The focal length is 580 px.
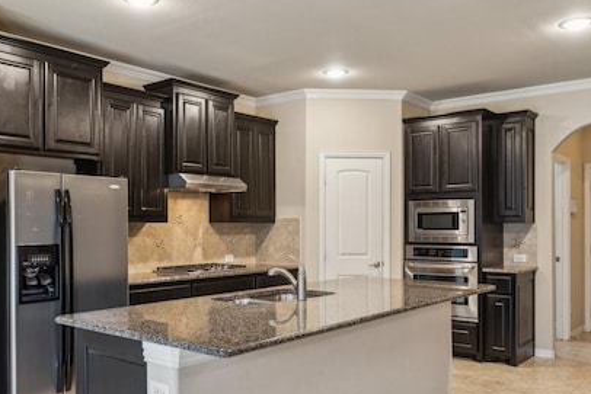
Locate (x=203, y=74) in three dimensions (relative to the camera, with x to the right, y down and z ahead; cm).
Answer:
(-83, -110, 526)

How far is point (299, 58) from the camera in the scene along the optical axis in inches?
190

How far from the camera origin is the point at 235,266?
221 inches

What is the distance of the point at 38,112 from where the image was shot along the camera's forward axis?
377 cm

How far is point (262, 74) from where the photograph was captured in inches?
209

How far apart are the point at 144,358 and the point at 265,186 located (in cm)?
387

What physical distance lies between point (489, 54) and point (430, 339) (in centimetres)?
235

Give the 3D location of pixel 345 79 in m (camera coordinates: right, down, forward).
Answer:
(0.46, -1.09, 5.50)

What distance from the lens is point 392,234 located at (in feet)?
19.5

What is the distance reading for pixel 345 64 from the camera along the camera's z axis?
500 cm

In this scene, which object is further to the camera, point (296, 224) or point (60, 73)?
point (296, 224)

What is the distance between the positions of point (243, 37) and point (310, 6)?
73 cm

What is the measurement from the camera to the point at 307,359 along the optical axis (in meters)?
2.74

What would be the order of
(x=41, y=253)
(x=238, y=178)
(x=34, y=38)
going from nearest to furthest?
(x=41, y=253), (x=34, y=38), (x=238, y=178)

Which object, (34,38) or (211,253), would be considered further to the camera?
(211,253)

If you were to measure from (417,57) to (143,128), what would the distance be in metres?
2.28

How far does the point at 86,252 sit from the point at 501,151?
407cm

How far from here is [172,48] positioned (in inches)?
176

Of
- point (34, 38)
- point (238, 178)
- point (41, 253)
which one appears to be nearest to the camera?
point (41, 253)

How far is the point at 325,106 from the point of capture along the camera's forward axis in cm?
597

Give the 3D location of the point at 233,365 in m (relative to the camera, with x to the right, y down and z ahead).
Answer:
(-0.25, 0.69, 2.35)

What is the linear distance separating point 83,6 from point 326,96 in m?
2.88
